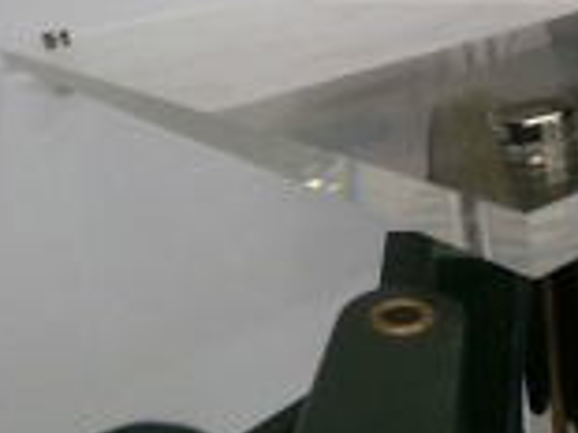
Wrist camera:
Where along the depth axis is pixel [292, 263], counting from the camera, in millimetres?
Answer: ~221 mm
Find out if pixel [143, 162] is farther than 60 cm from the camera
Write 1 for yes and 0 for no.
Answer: 0
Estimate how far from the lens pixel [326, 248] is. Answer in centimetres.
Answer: ~22.4 cm
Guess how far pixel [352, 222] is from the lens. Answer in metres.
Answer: ~0.232 m
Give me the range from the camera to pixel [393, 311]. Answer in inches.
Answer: ~3.0 in
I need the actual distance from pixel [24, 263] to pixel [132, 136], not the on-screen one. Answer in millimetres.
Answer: ~52 mm
